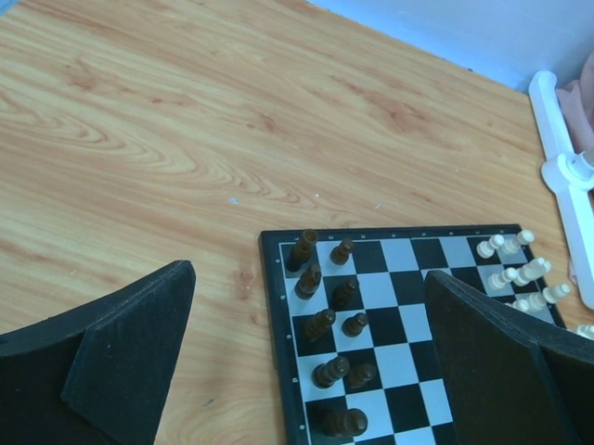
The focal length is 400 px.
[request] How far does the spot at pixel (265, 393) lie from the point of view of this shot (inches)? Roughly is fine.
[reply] 12 inches
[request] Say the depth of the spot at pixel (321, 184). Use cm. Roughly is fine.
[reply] 41 centimeters
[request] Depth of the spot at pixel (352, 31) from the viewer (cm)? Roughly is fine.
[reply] 55 centimeters
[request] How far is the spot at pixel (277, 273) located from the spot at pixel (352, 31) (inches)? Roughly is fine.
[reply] 15 inches
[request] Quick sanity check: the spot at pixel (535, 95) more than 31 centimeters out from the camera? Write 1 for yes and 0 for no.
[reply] 1
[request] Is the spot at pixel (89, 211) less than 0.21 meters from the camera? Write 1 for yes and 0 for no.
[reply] 0
